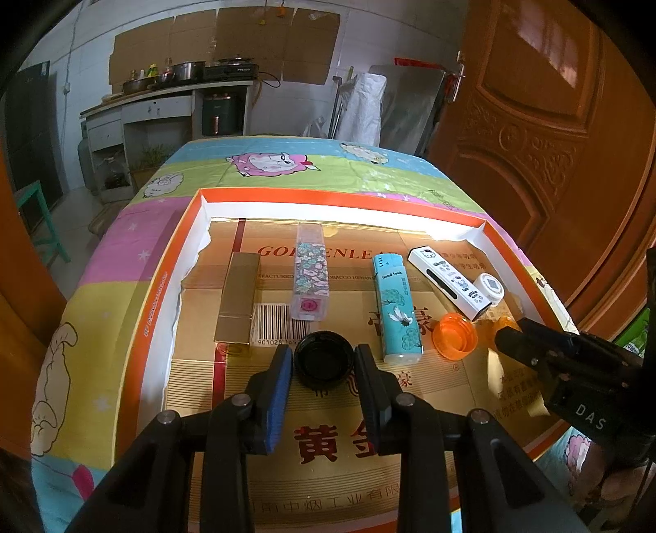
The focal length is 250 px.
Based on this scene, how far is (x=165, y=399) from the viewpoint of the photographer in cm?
10.0

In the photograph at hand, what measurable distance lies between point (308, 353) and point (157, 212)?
208 mm

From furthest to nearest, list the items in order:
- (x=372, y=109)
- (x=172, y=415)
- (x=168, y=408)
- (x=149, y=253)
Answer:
(x=372, y=109), (x=149, y=253), (x=168, y=408), (x=172, y=415)

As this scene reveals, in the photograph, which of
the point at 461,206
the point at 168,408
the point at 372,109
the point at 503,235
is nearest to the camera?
the point at 168,408

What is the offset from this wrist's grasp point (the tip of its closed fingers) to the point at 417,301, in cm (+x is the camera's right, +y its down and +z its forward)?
(6.6, -2.4, 4.1)

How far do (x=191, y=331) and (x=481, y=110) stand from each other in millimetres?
980

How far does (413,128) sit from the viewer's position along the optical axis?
44.65 inches

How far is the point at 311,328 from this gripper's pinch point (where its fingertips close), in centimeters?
1.8

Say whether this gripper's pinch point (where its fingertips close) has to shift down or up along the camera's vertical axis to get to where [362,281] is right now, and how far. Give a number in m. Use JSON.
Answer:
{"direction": "up", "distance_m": 0.038}

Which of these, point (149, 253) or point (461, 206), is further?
point (461, 206)

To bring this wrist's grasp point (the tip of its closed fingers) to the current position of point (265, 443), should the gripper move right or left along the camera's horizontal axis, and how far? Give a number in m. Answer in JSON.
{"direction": "left", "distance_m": 0.018}

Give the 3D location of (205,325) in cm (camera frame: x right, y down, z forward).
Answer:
(-6.9, 2.2, 13.2)

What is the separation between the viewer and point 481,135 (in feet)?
2.001

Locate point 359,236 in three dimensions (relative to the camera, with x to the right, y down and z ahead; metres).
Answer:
(0.030, -0.045, 0.219)

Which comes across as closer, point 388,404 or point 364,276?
point 388,404

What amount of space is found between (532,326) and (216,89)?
170.5 centimetres

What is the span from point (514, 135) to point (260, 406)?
0.844 metres

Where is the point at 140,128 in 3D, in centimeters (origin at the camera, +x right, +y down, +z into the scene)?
(-124.5, -106.6, 108.5)

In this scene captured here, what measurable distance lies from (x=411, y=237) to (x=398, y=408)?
7.66 inches

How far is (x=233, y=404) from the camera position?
0.244 feet

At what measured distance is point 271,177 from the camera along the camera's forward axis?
287mm

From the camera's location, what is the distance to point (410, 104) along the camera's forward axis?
3.755 ft

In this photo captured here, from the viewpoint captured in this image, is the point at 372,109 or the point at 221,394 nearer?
the point at 221,394

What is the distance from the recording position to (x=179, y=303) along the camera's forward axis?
0.137 m

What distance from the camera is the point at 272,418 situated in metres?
0.073

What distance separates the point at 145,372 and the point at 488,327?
22.7 centimetres

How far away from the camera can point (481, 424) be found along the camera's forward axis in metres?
0.059
